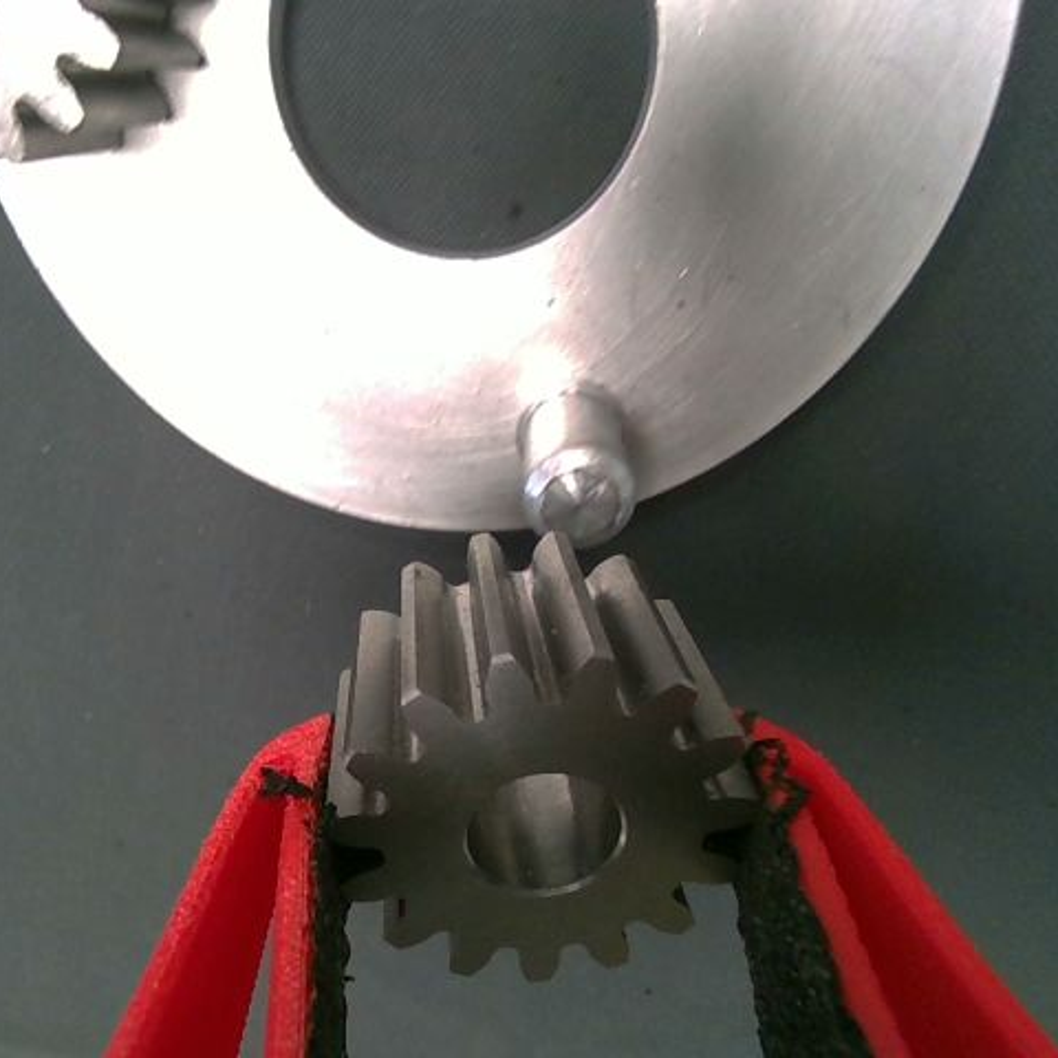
Operator: how far is the peg from the smaller gear in real life
A rough figure will do.
Robot: Approx. 4 centimetres.
Operator: Which of the peg and the smaller gear is the camera farther from?
Robot: The peg.
Operator: Does a 2.6 centimetres opening suffice to grasp the peg across its width?
Robot: Yes.
